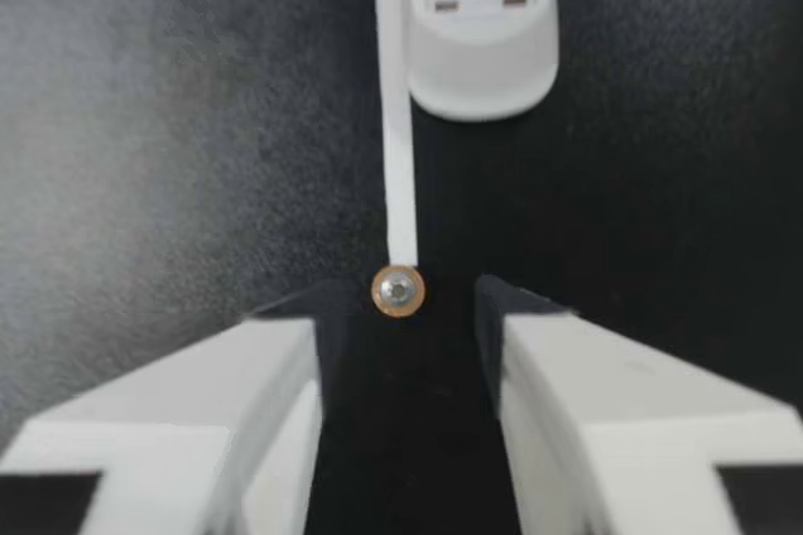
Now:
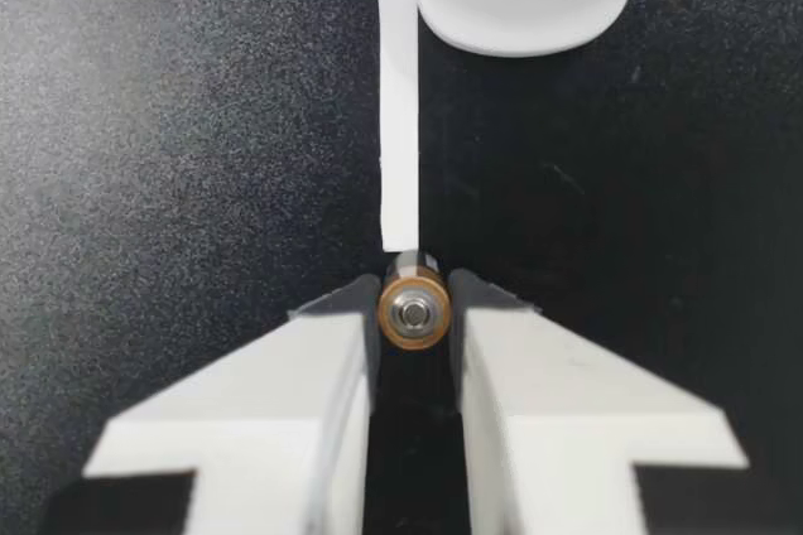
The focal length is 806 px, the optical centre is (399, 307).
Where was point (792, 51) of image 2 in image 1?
[685, 107]
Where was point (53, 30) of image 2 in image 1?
[149, 118]
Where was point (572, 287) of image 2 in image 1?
[536, 289]
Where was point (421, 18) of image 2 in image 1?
[411, 97]
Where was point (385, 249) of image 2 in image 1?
[393, 266]
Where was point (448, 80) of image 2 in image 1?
[434, 140]
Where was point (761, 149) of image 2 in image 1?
[670, 179]
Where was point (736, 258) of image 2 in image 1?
[660, 261]
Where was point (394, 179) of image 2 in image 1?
[397, 214]
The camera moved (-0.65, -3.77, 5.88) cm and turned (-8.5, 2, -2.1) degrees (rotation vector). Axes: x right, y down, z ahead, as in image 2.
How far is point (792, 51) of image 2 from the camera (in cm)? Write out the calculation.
Same point in image 1: (685, 107)
Lens distortion: small
With the camera's turn undone = (685, 107) rotated by (8.5, -2, 2.1) degrees = (676, -12)
Parallax in x = 676 − 792 = -116 px
Pixels from centre = 676 − 399 = 277 px
Depth = (focal length × move right − pixels from centre × move ahead) ÷ parallax = (806 × (-0.65) − 277 × 5.88) ÷ (-116) = (-523.9 − 1628.76) ÷ (-116) = -2152.66 ÷ (-116) = 18.6 cm
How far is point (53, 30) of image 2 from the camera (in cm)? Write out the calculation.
Same point in image 1: (149, 118)
Lens distortion: small
With the camera's turn undone = (149, 118) rotated by (8.5, -2, 2.1) degrees = (114, -27)
Parallax in x = 114 − 53 = 61 px
Pixels from centre = 114 − 399 = -285 px
Depth = (focal length × move right − pixels from centre × move ahead) ÷ parallax = (806 × (-0.65) − (-285) × 5.88) ÷ 61 = (-523.9 − (-1675.8)) ÷ 61 = 1151.9 ÷ 61 = 18.9 cm
